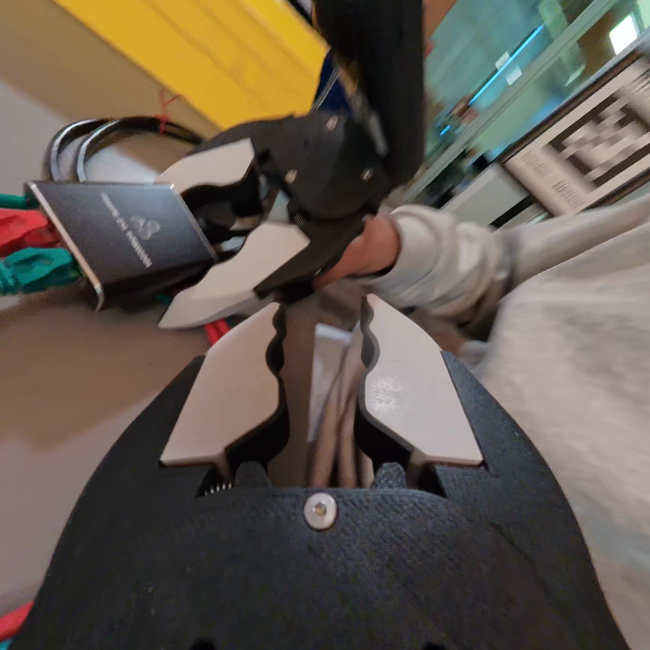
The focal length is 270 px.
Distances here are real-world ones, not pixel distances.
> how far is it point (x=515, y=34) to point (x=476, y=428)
About 651.9 centimeters
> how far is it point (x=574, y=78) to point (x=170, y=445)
About 500.8 centimeters
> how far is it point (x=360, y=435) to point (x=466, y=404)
About 3.1 centimeters
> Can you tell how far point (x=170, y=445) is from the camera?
About 6.5 centimeters
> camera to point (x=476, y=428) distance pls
About 6.9 centimeters
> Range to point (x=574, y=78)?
About 307.5 centimeters
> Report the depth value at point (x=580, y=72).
About 303.0 centimeters
